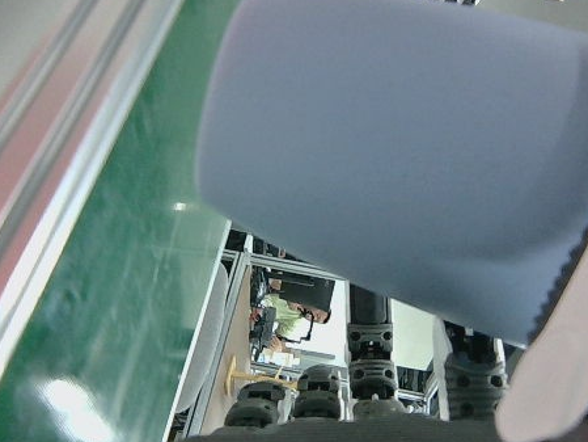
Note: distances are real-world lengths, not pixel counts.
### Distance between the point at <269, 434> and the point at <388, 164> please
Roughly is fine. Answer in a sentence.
The distance is about 6 cm.

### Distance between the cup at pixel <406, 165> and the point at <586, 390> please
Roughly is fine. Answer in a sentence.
The distance is about 6 cm.

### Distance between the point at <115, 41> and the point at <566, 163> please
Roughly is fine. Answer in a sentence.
The distance is about 22 cm.

